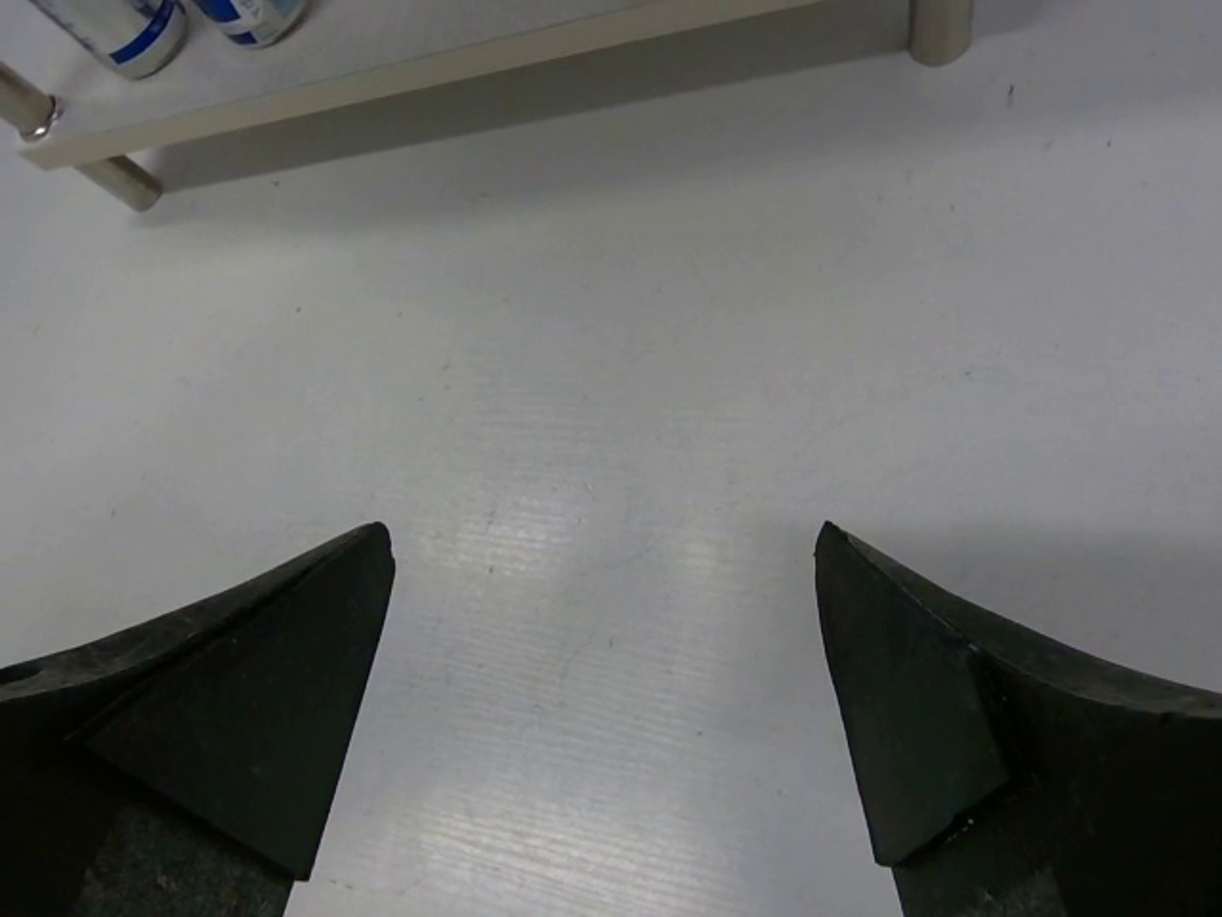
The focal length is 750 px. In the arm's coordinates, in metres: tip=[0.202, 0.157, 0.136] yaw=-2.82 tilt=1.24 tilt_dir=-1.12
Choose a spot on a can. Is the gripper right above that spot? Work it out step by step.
Can: at (134, 37)
Going straight down, the gripper lands at: (742, 625)
Offset right in the picture: about -0.273 m
Offset up in the picture: about 0.286 m
Picture right, in the arm's axes = (cos(yaw), sin(yaw)) = (cos(-2.82), sin(-2.82)) = (-0.949, -0.316)
Picture up, in the arm's axes = (-sin(yaw), cos(yaw)) = (0.316, -0.949)
Move = offset right * picture right + offset up * picture up = -0.273 * (-0.949, -0.316) + 0.286 * (0.316, -0.949) = (0.349, -0.185) m
Goal = tip + move = (0.202, 0.157) + (0.349, -0.185) = (0.551, -0.028) m
Length of the move = sqrt(0.349^2 + (-0.185)^2) = 0.395 m
Lined up (within 0.02 m)? 0.395 >= 0.02, so no
